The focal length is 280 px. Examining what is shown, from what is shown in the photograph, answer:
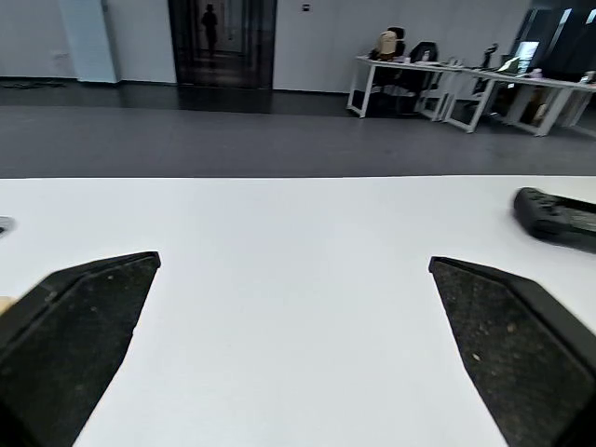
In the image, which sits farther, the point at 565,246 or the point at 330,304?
the point at 565,246

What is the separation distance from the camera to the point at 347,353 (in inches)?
8.30

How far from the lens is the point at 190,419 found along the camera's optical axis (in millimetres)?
163

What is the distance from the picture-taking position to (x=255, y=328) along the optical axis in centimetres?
22.0

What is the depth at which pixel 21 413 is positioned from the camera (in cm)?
4.8

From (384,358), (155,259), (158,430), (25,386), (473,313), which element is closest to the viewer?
(25,386)

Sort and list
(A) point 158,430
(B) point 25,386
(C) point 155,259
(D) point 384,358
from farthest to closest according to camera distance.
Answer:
1. (D) point 384,358
2. (A) point 158,430
3. (C) point 155,259
4. (B) point 25,386

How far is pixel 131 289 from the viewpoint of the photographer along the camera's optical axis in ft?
0.279

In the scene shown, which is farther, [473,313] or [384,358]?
[384,358]

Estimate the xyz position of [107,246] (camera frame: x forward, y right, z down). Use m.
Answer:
(0.292, -0.194, 0.006)

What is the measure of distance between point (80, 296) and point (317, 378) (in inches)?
6.46

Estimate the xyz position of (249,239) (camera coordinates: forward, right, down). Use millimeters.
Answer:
(318, -54, -1)

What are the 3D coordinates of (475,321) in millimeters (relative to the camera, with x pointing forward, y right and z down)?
(75, 47, 21)

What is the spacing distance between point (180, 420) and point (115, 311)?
0.395 ft

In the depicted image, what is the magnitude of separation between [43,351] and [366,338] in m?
0.206

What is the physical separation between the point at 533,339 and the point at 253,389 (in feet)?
0.535

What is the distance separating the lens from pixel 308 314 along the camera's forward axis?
237 mm

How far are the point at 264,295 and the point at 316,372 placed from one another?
0.080 metres

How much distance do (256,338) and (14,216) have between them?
324mm

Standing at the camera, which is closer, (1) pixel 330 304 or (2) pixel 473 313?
(2) pixel 473 313

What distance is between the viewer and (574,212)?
39.4cm

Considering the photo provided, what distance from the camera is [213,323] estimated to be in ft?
0.719

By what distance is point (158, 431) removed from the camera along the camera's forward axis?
15.7 cm
